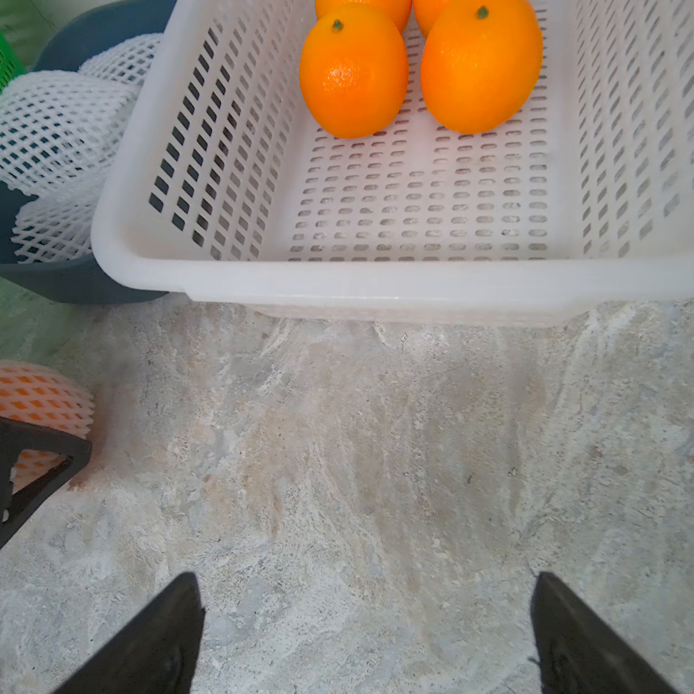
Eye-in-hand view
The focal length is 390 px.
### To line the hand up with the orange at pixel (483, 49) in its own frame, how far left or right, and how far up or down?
Right: 2.8 inches and up: 5.6 inches.

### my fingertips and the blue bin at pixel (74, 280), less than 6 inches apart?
Nope.

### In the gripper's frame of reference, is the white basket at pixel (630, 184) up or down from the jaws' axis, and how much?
Up: 3.1 inches.

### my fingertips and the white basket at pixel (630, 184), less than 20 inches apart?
Yep.

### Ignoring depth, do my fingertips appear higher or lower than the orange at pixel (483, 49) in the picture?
Lower.

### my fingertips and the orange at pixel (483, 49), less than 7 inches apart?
Nope.

